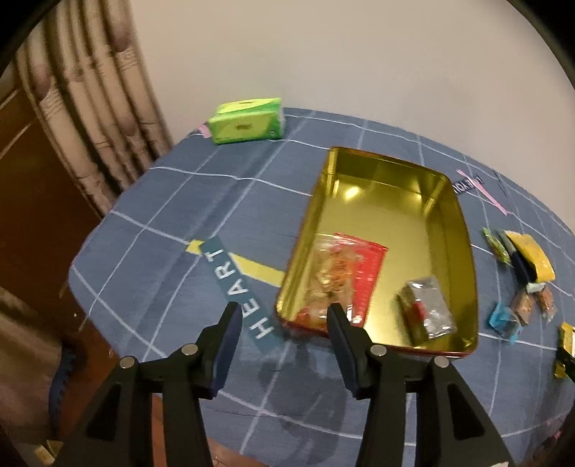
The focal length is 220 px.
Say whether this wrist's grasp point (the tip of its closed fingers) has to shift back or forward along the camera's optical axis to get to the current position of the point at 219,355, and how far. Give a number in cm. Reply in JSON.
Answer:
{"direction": "back", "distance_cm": 5.7}

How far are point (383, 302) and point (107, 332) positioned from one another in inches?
12.28

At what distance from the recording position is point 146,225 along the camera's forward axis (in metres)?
0.28

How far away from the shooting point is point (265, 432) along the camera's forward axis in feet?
0.45

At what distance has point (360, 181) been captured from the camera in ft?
0.96

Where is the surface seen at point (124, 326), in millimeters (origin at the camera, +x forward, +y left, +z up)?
(192, 182, -89)

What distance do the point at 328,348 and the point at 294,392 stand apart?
49 mm

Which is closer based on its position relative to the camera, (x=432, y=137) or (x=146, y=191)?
(x=146, y=191)

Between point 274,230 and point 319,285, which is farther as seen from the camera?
point 274,230

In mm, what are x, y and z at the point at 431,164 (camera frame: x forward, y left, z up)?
(322, -275, 155)

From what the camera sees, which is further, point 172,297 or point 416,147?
point 416,147

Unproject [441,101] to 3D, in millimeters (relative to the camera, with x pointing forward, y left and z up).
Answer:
(301, -336, 313)

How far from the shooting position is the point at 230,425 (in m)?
0.14

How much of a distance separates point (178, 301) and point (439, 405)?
0.23m

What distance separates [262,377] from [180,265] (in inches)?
5.91

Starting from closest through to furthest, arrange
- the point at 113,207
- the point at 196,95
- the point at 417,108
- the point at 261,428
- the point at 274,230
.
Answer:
the point at 261,428 → the point at 274,230 → the point at 113,207 → the point at 417,108 → the point at 196,95

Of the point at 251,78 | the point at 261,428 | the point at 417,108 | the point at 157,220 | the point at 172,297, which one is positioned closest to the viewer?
the point at 261,428

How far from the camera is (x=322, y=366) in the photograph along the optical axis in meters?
0.17

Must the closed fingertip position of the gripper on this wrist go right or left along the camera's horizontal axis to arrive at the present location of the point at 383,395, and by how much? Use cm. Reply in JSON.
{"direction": "right", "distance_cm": 3.0}

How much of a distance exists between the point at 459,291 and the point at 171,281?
311 millimetres

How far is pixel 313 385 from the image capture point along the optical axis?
6.23 inches

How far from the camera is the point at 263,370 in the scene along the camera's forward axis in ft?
0.55

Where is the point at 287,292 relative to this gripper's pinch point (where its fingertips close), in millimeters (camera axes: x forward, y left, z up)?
(33, -3, 2)

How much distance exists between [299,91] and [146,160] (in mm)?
621

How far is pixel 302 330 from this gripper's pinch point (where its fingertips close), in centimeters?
3.1

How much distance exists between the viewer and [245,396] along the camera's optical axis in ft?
0.51

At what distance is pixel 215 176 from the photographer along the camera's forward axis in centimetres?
32.4
